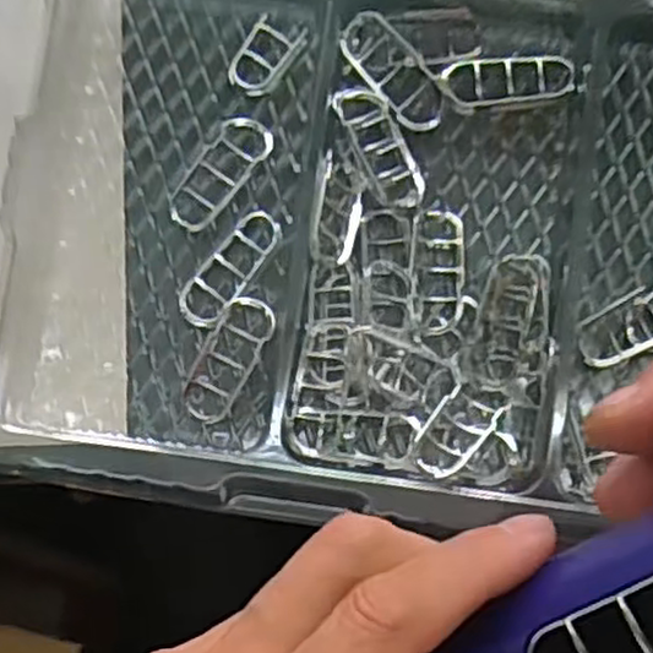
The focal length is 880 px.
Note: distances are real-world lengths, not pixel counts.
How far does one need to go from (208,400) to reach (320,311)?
5.7 centimetres

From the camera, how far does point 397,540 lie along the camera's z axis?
205 millimetres

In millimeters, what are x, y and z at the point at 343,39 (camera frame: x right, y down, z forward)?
(6, -114, 380)

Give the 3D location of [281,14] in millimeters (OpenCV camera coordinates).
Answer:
(-20, -128, 389)

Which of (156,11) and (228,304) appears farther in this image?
(156,11)

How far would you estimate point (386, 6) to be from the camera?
1.297 ft

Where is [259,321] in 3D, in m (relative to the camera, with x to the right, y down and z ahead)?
(-0.028, -0.001, 0.362)

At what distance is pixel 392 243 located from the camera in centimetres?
37.0

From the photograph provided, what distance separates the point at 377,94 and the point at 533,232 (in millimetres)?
83

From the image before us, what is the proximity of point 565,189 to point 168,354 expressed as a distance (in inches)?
6.85

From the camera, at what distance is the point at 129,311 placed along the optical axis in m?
0.363

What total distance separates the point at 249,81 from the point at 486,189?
108 mm

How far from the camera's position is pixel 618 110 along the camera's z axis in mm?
385

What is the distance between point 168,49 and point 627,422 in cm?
26.9

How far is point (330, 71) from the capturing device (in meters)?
0.375

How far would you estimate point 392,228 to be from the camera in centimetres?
37.4

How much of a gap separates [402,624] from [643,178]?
257mm

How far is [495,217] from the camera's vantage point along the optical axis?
0.372 meters

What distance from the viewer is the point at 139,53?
15.25 inches
